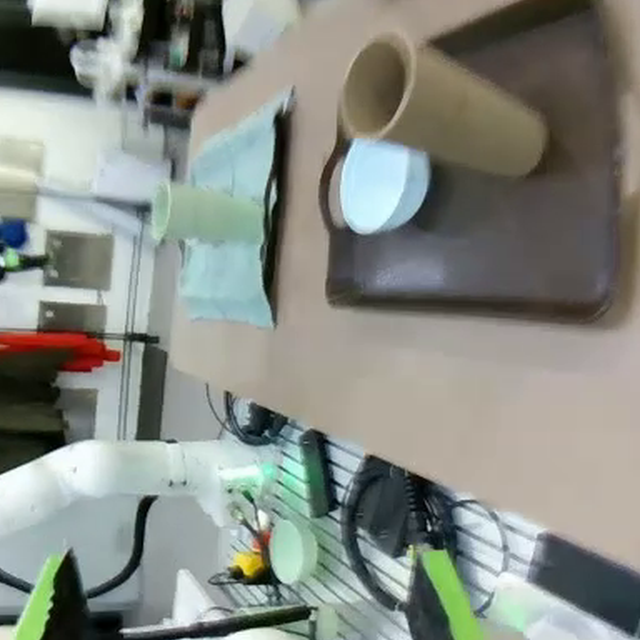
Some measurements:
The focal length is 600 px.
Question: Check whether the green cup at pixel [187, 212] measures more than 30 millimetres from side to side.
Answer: yes

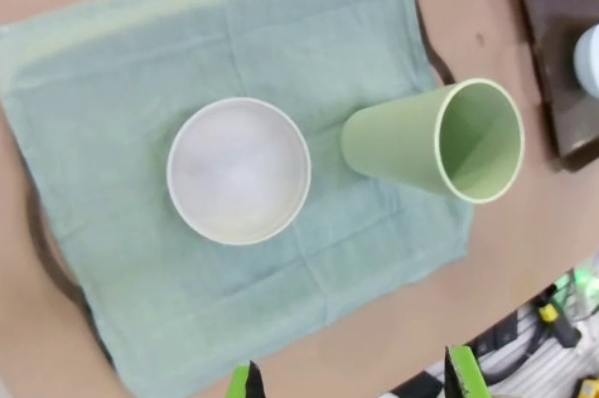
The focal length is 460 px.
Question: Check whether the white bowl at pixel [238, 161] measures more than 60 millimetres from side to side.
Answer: yes

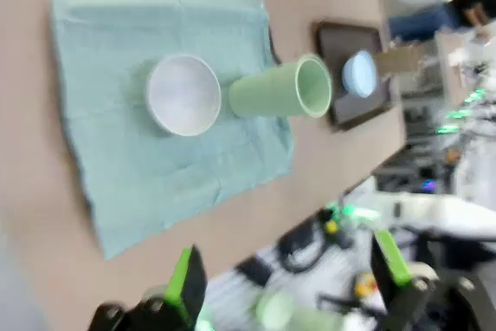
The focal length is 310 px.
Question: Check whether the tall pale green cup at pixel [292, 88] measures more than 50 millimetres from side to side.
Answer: yes

